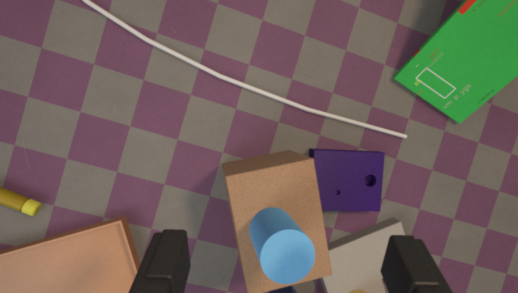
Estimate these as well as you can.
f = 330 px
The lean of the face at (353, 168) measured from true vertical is 90 degrees.
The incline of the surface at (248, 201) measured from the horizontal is 0 degrees.
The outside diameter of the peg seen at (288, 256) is 2.9 cm.
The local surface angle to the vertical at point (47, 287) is 90 degrees.
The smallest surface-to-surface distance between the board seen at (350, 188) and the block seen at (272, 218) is 0.5 cm.
